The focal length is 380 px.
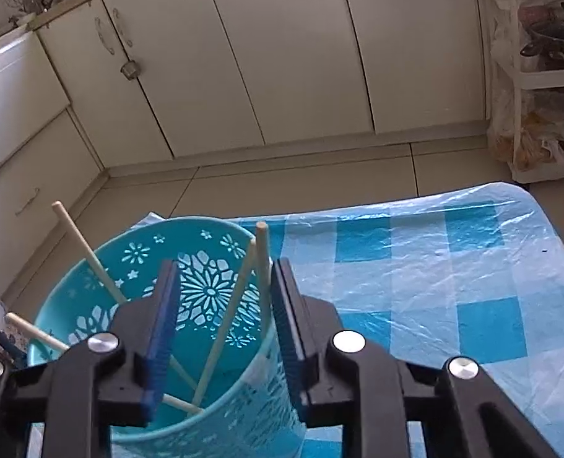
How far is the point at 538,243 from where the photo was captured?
296mm

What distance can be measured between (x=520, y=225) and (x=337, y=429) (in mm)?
246

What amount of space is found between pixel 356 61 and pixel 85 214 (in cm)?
117.1

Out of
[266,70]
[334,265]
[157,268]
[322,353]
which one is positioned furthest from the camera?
[266,70]

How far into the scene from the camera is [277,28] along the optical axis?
3.160 ft

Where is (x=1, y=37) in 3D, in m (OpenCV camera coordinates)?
(-0.941, -0.632, 0.905)

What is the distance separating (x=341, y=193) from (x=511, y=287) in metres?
0.841

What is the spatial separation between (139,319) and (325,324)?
0.153ft

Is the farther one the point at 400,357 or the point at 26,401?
the point at 400,357

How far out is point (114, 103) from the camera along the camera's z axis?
123.8 cm

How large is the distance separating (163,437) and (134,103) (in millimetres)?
1314

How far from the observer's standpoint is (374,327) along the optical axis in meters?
0.302

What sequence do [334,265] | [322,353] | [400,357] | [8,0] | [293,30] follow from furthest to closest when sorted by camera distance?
[8,0]
[293,30]
[334,265]
[400,357]
[322,353]

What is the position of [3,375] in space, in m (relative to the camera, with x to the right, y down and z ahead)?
(-0.056, 0.034, 0.060)

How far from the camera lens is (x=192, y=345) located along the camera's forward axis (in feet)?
0.813

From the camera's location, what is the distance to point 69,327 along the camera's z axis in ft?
0.600

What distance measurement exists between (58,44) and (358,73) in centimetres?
105.1

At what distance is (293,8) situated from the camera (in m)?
0.914

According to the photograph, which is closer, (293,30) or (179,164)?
(293,30)

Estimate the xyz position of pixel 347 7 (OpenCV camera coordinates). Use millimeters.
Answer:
(193, -580, 882)

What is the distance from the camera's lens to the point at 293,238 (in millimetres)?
396

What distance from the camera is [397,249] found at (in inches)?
13.81

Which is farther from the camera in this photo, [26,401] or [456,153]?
[456,153]
